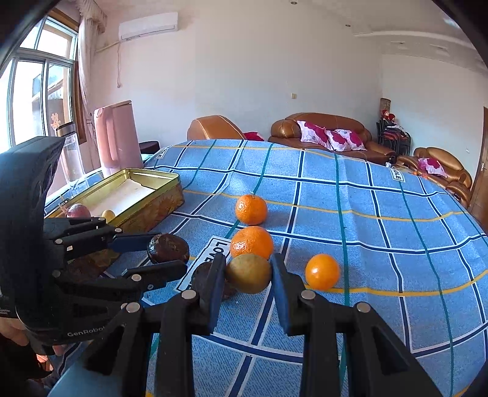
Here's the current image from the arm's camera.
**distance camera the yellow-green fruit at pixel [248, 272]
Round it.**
About 10 cm.

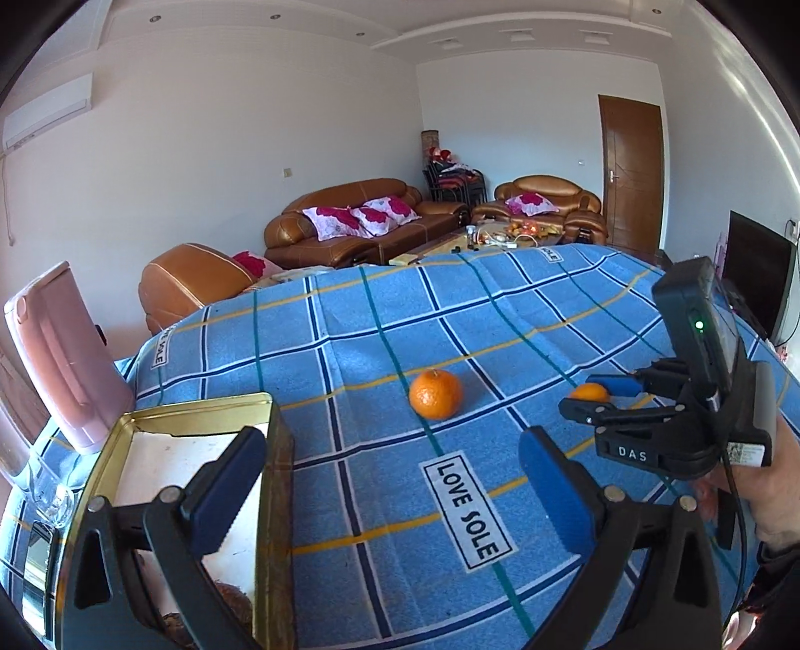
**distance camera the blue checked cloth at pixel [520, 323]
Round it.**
About 36 cm.

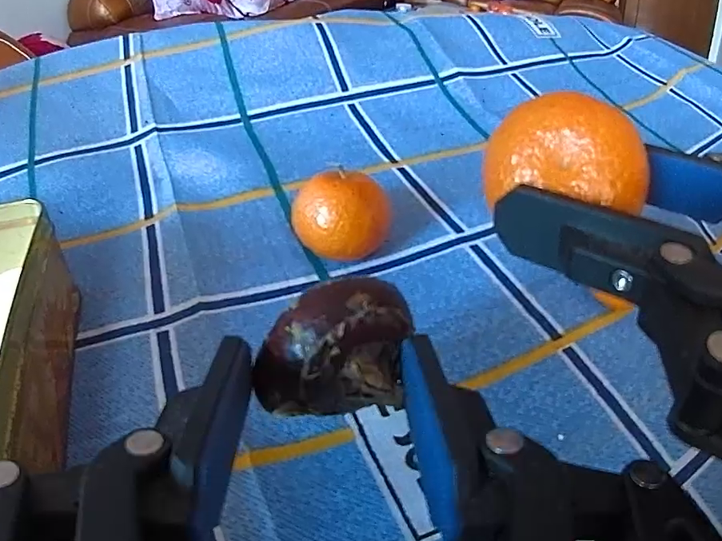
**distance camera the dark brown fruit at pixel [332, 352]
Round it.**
About 11 cm.

